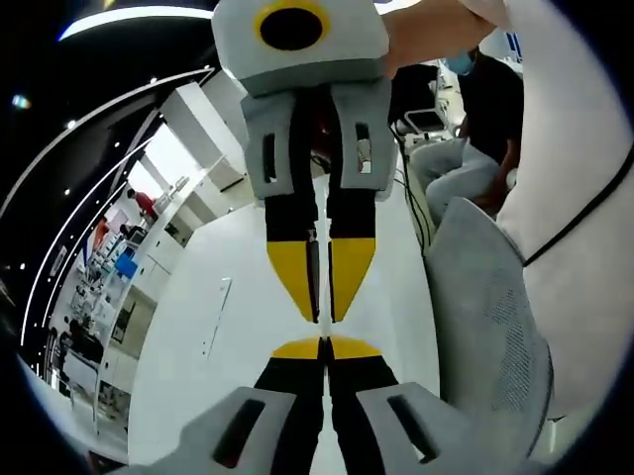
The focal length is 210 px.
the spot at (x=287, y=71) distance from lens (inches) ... 2.7
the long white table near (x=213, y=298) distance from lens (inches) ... 24.8
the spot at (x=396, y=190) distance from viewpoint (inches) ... 22.7
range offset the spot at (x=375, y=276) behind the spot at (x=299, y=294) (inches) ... 12.6
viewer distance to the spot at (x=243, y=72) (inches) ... 2.6
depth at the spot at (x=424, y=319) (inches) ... 12.6
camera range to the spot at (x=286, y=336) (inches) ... 16.6
